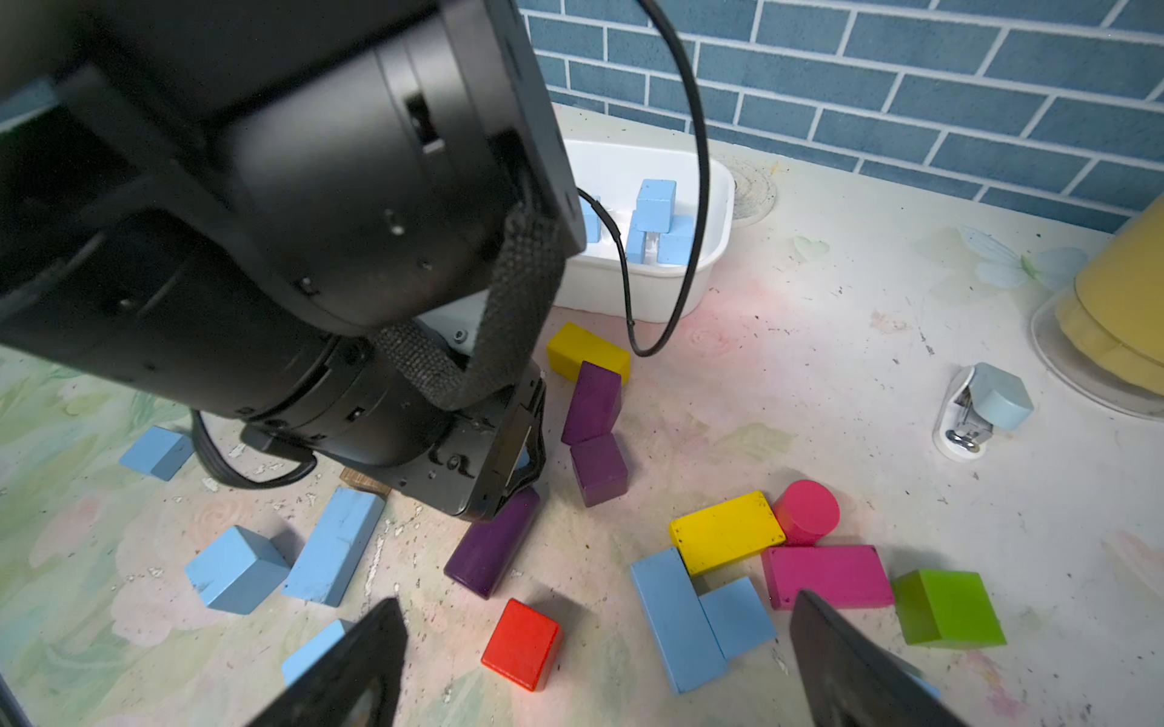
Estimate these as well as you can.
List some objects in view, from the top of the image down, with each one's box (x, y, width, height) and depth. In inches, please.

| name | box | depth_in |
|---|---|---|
| blue wooden block | [119, 427, 75, 54] | 11.1 |
| purple block | [444, 486, 96, 113] | 8.9 |
| blue wooden block | [283, 487, 101, 119] | 9.2 |
| yellow rectangular block | [670, 491, 116, 86] | 9.4 |
| blue wooden block | [184, 526, 106, 89] | 8.8 |
| pink rectangular block | [761, 546, 134, 64] | 8.7 |
| blue wooden block | [631, 548, 96, 146] | 8.1 |
| green cube | [892, 569, 115, 80] | 7.9 |
| blue wooden block | [700, 577, 77, 83] | 8.4 |
| red cube | [481, 599, 80, 92] | 7.8 |

